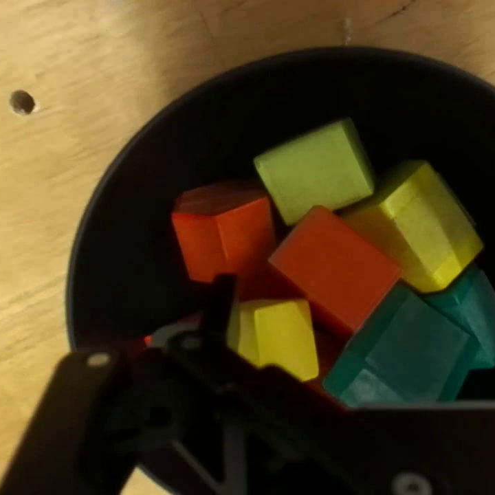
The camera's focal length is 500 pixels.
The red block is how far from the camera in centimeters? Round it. 17 centimeters
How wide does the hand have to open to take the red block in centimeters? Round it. 4 centimeters
